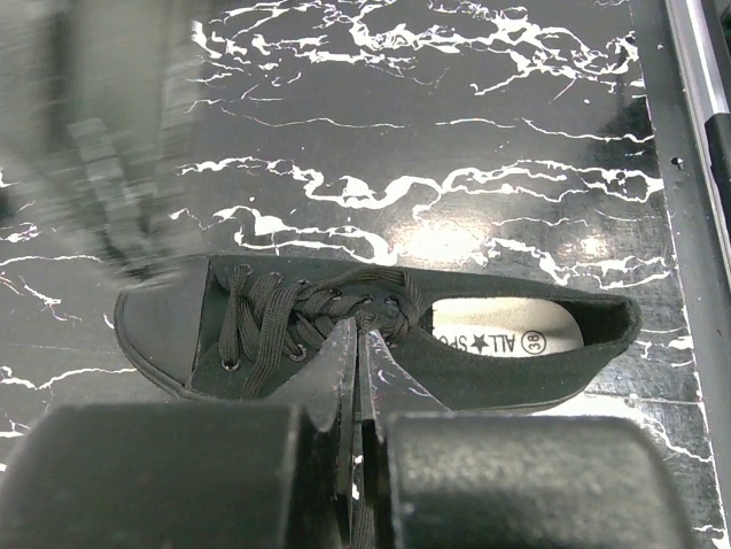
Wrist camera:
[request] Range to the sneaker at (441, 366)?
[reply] about 19.7 cm
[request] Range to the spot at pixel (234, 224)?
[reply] about 28.7 cm
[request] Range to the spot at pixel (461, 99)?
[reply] about 31.9 cm
